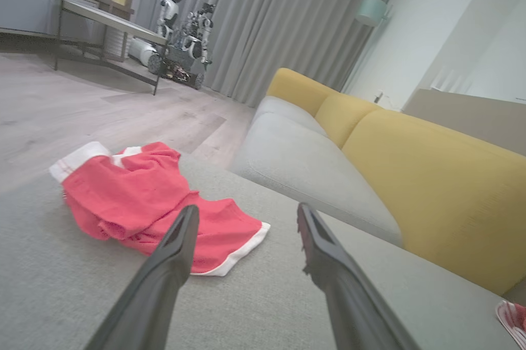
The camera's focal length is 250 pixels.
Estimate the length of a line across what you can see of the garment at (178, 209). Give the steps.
Real size ≈ 25.1 cm
Edges: (56, 163), (262, 241)
Apparent size = √((262 − 56)² + (241 − 163)²) = 220 px
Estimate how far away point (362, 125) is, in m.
1.535
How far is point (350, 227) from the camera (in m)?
0.524
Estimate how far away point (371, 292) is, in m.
0.065
